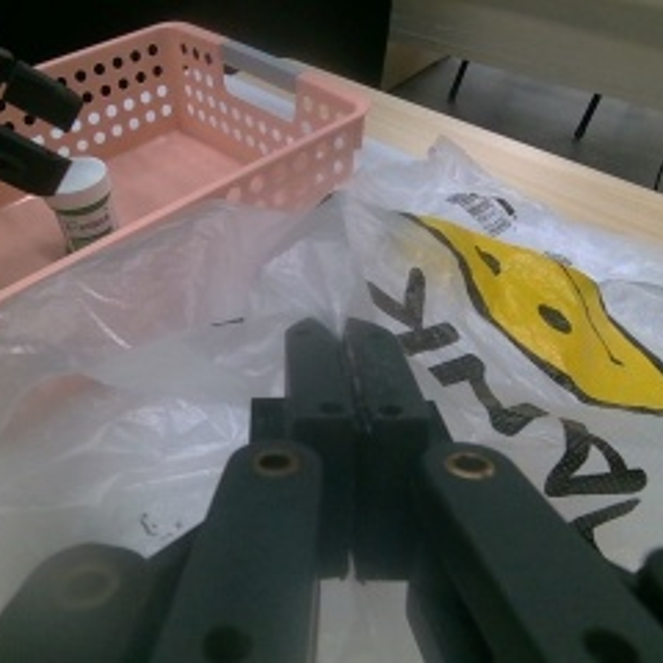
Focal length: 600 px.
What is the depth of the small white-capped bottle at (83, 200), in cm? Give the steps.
True size ~ 3.4 cm
Endpoints: (57, 213), (110, 188)
Apparent size = sqrt((110 - 57)**2 + (213 - 188)**2) = 59 px
Distance = focal length * true size / apparent size = 600 * 3.4 / 59 = 34.6 cm
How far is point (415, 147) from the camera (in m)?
0.475
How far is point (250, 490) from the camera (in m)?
0.064
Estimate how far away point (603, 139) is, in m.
1.682
